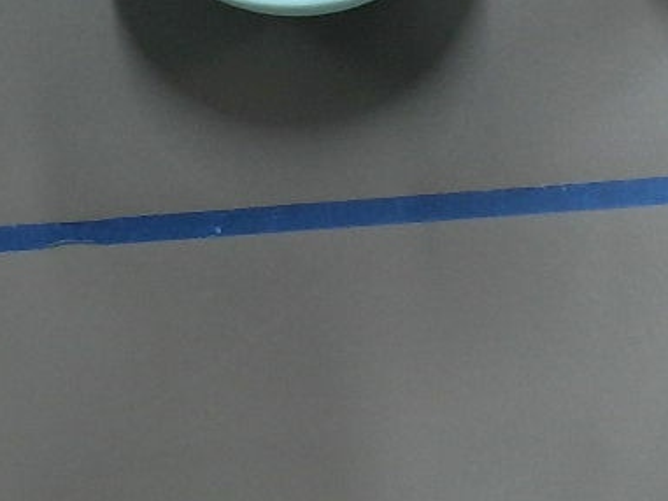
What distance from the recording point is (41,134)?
0.301 meters

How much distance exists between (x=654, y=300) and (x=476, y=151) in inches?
3.30

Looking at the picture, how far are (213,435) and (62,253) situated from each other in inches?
3.45

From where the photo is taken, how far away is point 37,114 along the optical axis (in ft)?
0.988

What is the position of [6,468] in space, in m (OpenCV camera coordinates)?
(-0.122, 0.081, 0.298)

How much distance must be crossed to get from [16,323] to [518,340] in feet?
0.607

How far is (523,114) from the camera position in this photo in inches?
11.69

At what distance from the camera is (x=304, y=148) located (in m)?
0.299

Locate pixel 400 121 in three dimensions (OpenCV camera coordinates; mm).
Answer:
(24, -47, 298)

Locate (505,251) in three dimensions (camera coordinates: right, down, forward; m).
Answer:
(0.062, 0.000, 0.296)

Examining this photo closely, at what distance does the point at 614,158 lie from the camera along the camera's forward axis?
0.296 m

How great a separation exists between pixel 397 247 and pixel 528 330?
0.056 metres

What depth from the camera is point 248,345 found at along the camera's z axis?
297mm

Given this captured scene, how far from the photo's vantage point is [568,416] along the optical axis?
0.963ft

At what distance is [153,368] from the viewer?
0.976ft

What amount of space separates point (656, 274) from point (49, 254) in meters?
0.222

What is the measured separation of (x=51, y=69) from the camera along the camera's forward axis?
301 mm

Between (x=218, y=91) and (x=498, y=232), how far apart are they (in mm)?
115
